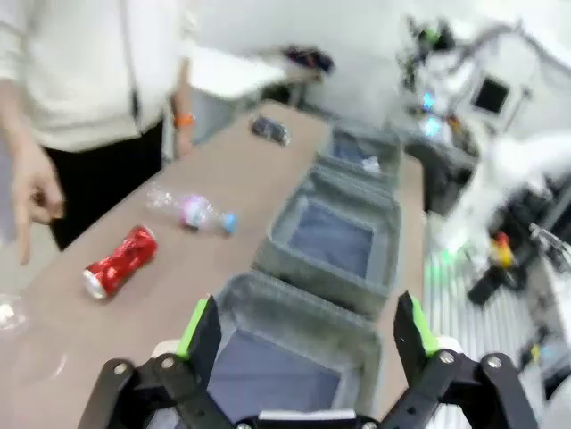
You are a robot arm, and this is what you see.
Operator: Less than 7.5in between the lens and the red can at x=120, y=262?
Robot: No.
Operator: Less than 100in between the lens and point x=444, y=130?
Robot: Yes.
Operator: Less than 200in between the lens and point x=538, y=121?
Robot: Yes.
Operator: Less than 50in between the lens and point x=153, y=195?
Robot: Yes.
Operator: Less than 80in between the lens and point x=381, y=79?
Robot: No.
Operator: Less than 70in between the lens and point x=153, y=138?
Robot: Yes.
